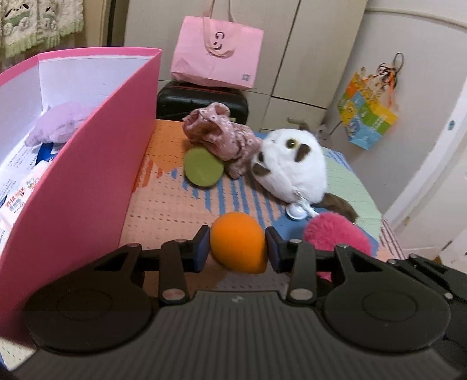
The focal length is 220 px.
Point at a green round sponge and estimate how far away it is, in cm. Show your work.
Position in the image: (203, 171)
Edge pixels: (184, 154), (217, 181)
Size in pixels = √((217 - 184)² + (181 - 154)²) = 43 px
True size ≈ 4.1 cm
Distance = focal length · true size / size in pixels = 220 · 4.1 / 43 = 21.0 cm
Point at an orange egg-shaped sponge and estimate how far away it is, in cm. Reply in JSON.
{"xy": [233, 240], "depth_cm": 13.5}
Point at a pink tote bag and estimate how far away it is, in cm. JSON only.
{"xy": [216, 58], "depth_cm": 70.7}
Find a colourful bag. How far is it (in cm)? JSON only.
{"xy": [371, 120], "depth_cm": 63.9}
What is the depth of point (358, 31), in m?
0.794
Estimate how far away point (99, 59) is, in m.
0.203
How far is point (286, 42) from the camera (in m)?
0.801
